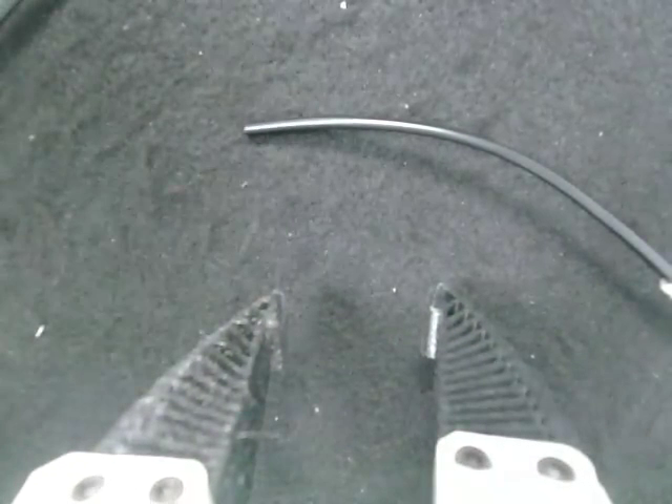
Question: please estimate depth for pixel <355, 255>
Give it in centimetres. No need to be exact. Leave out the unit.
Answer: 14

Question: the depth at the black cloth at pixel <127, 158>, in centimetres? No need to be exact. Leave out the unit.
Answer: 14

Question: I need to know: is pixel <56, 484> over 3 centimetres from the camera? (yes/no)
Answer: Yes.

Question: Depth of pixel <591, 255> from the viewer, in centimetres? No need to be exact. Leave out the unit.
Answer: 14

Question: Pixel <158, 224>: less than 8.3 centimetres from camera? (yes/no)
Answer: No.

